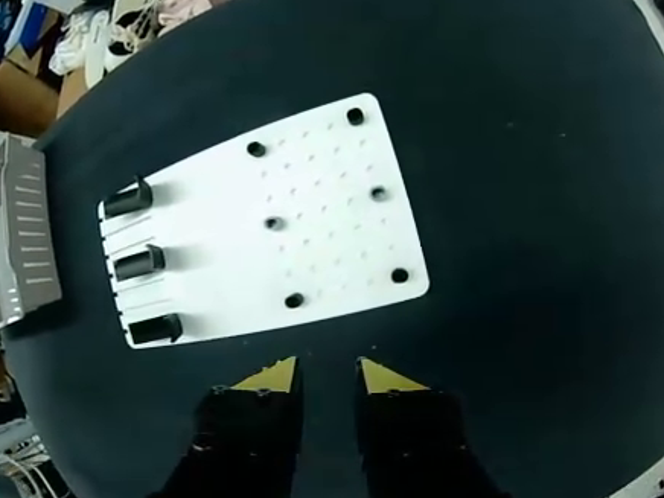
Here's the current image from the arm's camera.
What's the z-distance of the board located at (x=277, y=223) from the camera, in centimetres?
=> 24.1 centimetres
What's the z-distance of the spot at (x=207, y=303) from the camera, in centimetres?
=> 25.9 centimetres
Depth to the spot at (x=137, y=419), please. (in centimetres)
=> 29.9 centimetres
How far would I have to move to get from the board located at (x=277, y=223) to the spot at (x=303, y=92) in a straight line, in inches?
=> 4.4 inches
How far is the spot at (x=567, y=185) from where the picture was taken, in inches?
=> 8.2 inches
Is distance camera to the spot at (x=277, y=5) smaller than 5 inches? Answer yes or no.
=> no
